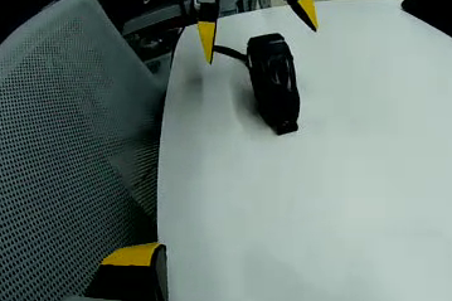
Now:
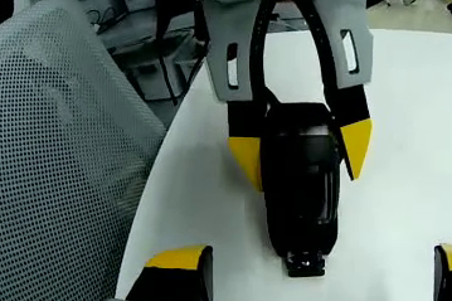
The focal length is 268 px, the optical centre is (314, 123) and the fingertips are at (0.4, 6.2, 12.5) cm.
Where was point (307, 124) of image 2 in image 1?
[269, 40]
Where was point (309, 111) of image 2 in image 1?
[272, 39]
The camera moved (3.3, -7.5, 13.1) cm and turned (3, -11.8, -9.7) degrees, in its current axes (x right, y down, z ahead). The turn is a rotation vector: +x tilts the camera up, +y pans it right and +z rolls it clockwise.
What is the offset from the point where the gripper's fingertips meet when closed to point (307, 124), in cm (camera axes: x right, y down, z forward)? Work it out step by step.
Match in image 1: (269, 40)
Lens distortion: too large to triangulate
Depth by eye ≈ 15.0 cm
Right of the camera = (x − centre x) × depth / focal length = (307 − 314) × 15.0 / 268 = -0.4 cm
Down from the camera = (y − centre y) × depth / focal length = (124 − 123) × 15.0 / 268 = 0.1 cm
From the fingertips = (right, down, depth) − fingertips = (-0.4, 0.1, 15.0) − (0.4, 6.2, 12.5) = (-0.8, -6.1, 2.5) cm
Between the fingers? no
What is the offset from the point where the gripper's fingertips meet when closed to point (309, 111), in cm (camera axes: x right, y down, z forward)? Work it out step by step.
Match in image 1: (272, 39)
Lens distortion: too large to triangulate
Depth by eye ≈ 15.7 cm
Right of the camera = (x − centre x) × depth / focal length = (309 − 314) × 15.7 / 268 = -0.3 cm
Down from the camera = (y − centre y) × depth / focal length = (111 − 123) × 15.7 / 268 = -0.7 cm
From the fingertips = (right, down, depth) − fingertips = (-0.3, -0.7, 15.7) − (0.4, 6.2, 12.5) = (-0.7, -6.9, 3.2) cm
Between the fingers? no
